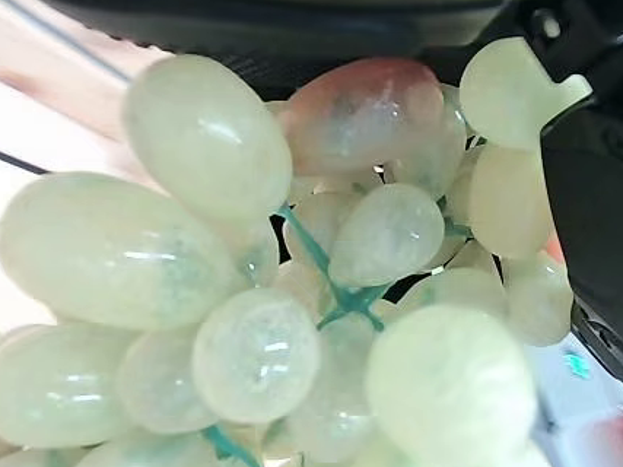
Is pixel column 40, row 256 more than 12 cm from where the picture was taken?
no
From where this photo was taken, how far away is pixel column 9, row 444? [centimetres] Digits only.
7.8
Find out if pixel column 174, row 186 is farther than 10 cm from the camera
no
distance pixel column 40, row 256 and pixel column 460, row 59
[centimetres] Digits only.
6.9
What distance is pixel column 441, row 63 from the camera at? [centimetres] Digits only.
7.1
